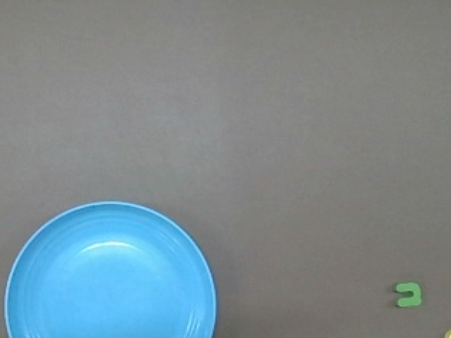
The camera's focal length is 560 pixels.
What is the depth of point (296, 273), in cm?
55.0
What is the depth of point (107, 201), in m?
0.52
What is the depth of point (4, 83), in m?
0.55
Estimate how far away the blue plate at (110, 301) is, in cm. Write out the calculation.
Physical span ≈ 19.8 cm
Edges: (6, 307), (214, 307)
Span in pixels = 214 − 6 = 208 px
Depth = focal length × physical span ÷ span in pixels = 560 × 19.8 ÷ 208 = 53.3 cm
